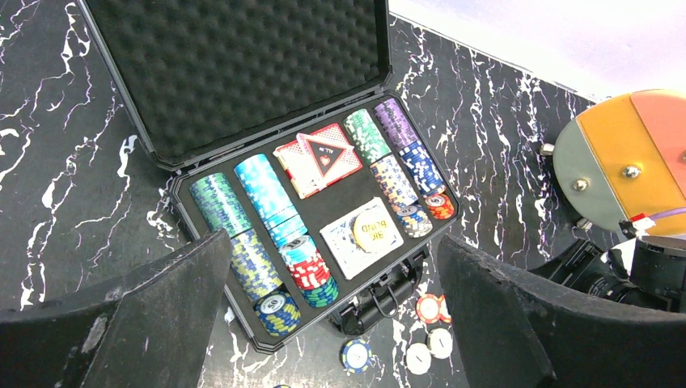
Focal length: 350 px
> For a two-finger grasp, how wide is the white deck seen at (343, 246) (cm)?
8.2
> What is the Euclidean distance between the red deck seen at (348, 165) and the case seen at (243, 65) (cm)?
16.4
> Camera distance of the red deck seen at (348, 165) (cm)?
43.2
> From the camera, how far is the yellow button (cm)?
40.6
